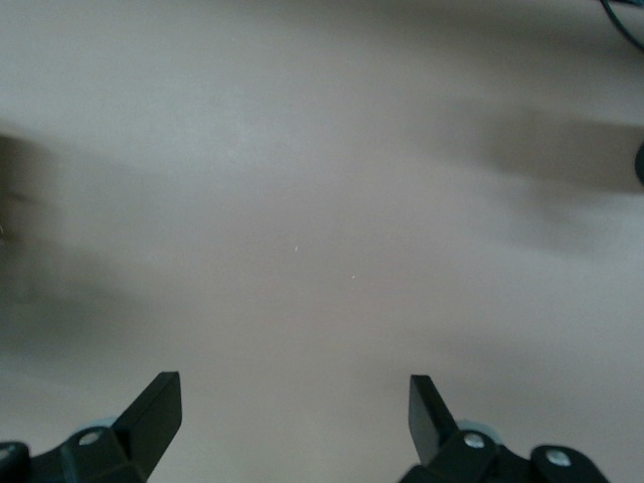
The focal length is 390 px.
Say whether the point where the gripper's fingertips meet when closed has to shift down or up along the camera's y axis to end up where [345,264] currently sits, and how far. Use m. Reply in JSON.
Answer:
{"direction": "up", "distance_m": 0.027}

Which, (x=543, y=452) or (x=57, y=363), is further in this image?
(x=57, y=363)

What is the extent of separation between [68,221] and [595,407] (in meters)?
0.878

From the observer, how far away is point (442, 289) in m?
0.591

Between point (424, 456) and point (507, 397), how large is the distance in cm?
54.9

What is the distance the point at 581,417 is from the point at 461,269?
29.3 centimetres

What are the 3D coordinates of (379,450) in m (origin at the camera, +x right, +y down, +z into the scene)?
(0.089, 0.332, 0.619)

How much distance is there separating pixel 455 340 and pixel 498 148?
11.61 inches

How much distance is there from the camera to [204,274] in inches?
24.41

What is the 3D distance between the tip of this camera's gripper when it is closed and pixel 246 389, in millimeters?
513

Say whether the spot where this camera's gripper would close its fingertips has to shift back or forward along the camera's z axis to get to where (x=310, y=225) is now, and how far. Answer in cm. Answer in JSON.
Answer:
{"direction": "forward", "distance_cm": 43.6}

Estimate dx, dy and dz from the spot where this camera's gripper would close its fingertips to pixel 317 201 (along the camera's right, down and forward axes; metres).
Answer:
(0.000, -0.123, 0.432)

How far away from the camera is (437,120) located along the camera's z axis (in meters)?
0.572

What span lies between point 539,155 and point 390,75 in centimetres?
24.7

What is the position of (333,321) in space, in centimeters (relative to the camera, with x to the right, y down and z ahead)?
(1.4, 12.2, 60.9)

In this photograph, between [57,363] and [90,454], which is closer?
[90,454]

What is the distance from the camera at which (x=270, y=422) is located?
0.631 m

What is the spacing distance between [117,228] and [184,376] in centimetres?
26.5

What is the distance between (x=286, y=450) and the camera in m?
0.633

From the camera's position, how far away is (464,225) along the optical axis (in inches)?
22.88

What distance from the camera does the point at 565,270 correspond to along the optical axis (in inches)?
22.60

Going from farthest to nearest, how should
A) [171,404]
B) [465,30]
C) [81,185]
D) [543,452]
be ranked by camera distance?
[81,185] → [465,30] → [171,404] → [543,452]

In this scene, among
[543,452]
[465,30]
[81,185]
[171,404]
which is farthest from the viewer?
[81,185]

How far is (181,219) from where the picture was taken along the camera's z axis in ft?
2.021

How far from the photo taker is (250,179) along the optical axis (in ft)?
1.974

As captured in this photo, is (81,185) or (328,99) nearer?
(328,99)

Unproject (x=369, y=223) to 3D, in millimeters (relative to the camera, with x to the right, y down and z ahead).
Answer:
(69, -29, 592)
